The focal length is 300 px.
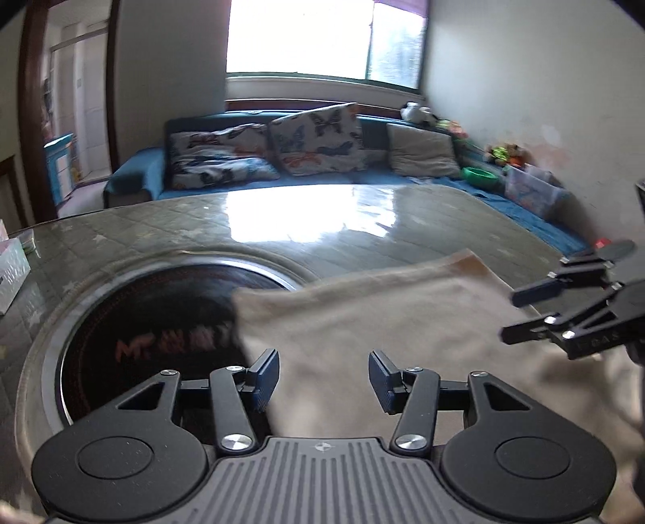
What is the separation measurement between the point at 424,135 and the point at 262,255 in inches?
85.05

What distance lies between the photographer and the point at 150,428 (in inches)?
2.38

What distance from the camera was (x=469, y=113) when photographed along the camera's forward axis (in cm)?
216.8

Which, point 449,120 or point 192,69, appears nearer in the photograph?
point 192,69

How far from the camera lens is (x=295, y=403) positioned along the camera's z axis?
174mm

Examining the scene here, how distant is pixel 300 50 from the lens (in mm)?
2102

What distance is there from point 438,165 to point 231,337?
2193 mm

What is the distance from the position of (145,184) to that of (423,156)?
1.858 m

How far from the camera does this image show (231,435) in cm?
6.5

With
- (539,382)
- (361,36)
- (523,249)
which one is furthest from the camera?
(361,36)

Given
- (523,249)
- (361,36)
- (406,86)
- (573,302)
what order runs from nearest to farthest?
(573,302)
(523,249)
(361,36)
(406,86)

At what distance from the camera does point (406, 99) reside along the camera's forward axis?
8.472ft

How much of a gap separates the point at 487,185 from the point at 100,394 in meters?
2.280

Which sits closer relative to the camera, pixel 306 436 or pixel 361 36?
pixel 306 436

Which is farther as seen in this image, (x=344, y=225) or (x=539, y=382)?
(x=344, y=225)

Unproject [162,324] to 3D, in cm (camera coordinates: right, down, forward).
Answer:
(-13.6, 3.3, 22.5)

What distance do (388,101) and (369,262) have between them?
114.95 inches

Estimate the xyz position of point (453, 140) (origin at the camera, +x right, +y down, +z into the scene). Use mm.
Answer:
(1087, -1221, 2140)

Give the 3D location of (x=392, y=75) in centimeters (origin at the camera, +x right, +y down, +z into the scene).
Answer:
(70.6, -216.9, 248.0)

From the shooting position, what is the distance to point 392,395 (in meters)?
0.101

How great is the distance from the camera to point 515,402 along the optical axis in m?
0.073

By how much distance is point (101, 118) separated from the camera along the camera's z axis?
262.7cm

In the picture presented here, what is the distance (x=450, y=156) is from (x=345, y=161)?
0.920m
